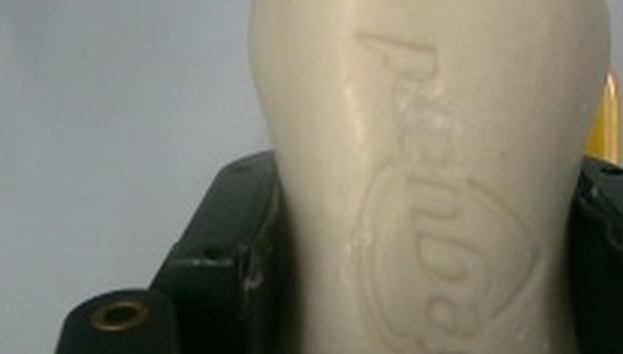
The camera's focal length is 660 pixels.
Prompt: depth from camera for the spot at pixel [270, 225]
Response: It's roughly 7.7 cm from the lens.

Prompt: Could you estimate how far the spot at pixel [503, 258] is from the camera?
Response: I'd say 6.8 cm.

Prompt: Could you figure out which of the spot at pixel [615, 46] and the spot at pixel [306, 267] is farther away?
Response: the spot at pixel [615, 46]

